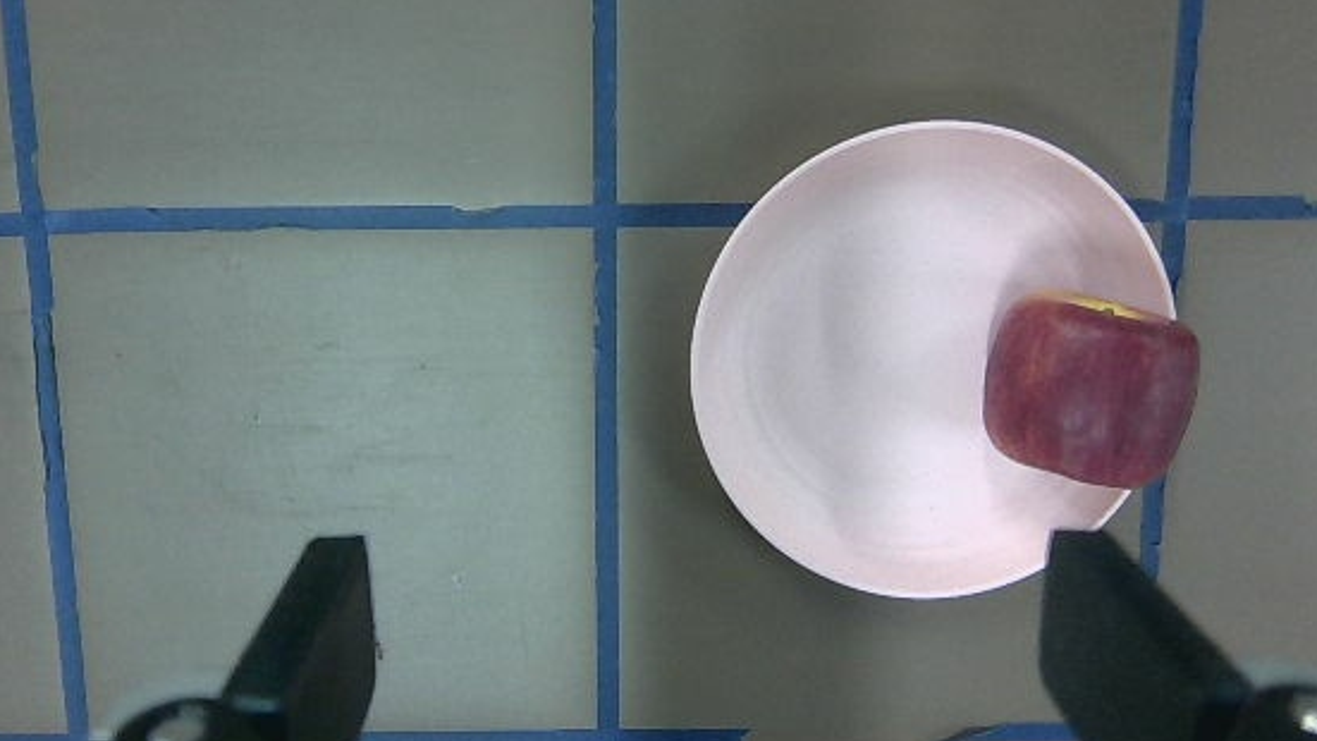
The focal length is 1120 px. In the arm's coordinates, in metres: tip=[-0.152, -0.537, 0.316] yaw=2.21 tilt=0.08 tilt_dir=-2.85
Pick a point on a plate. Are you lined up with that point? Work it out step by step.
Plate: pixel (861, 285)
Where the gripper would land: (649, 286)
Error right in the picture: about 0.088 m
Error up in the picture: about -0.001 m
Picture right, in the arm's axes = (cos(yaw), sin(yaw)) = (cos(2.21), sin(2.21)) = (-0.597, 0.803)
Picture up, in the arm's axes = (-sin(yaw), cos(yaw)) = (-0.803, -0.597)
Move = error right * picture right + error up * picture up = 0.088 * (-0.597, 0.803) + (-0.001) * (-0.803, -0.597) = (-0.052, 0.071) m
New position = tip + move = (-0.152, -0.537) + (-0.052, 0.071) = (-0.204, -0.466) m
Distance to move = sqrt((-0.052)^2 + 0.071^2) = 0.088 m
Lined up (within 0.02 m)? 0.088 >= 0.02, so no
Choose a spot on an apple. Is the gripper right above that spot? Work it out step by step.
Apple: pixel (1091, 386)
Where the gripper would land: (649, 286)
Error right in the picture: about 0.157 m
Error up in the picture: about -0.031 m
Picture right, in the arm's axes = (cos(yaw), sin(yaw)) = (cos(2.21), sin(2.21)) = (-0.597, 0.803)
Picture up, in the arm's axes = (-sin(yaw), cos(yaw)) = (-0.803, -0.597)
Move = error right * picture right + error up * picture up = 0.157 * (-0.597, 0.803) + (-0.031) * (-0.803, -0.597) = (-0.069, 0.145) m
New position = tip + move = (-0.152, -0.537) + (-0.069, 0.145) = (-0.221, -0.392) m
Distance to move = sqrt((-0.069)^2 + 0.145^2) = 0.161 m
Lined up (within 0.02 m)? 0.161 >= 0.02, so no
